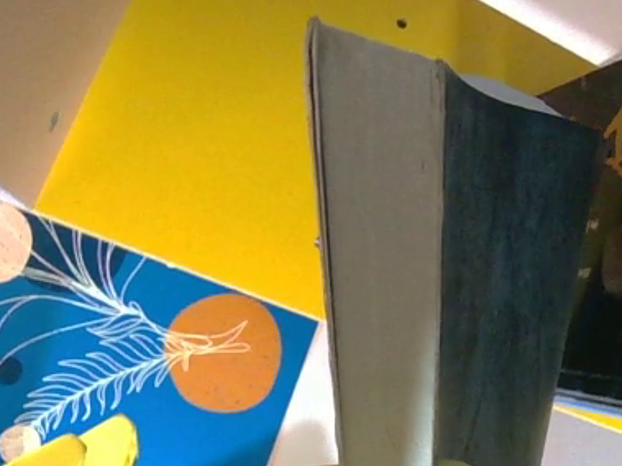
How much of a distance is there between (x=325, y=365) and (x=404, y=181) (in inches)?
34.16

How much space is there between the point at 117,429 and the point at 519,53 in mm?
354

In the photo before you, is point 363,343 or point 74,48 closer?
point 363,343

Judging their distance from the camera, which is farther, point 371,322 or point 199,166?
point 199,166

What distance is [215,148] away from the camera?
1.053ft

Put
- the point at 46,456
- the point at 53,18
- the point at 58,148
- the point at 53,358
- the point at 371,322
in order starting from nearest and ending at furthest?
the point at 371,322 < the point at 53,18 < the point at 58,148 < the point at 46,456 < the point at 53,358

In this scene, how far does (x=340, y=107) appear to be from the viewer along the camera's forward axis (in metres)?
0.073

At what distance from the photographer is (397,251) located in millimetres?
76

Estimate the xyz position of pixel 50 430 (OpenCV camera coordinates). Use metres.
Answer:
(-0.330, 0.253, 0.841)

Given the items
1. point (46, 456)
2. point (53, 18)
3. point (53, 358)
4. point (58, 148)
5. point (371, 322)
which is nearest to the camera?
point (371, 322)

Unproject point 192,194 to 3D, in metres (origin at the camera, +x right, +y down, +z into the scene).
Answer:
(-0.055, -0.018, 0.316)

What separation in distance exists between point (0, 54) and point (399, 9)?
21.7 centimetres

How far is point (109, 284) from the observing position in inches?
34.38

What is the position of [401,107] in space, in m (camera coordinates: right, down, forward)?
(0.011, -0.014, 0.075)

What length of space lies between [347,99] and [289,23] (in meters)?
0.282

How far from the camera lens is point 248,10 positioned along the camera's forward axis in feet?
1.097

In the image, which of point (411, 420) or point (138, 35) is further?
point (138, 35)

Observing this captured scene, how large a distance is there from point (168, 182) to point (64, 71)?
0.220 ft

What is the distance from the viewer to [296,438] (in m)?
0.900

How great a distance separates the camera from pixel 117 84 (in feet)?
1.032

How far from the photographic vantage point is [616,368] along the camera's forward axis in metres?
0.223

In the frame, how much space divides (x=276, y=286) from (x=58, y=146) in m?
0.116

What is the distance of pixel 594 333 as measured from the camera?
0.240 meters
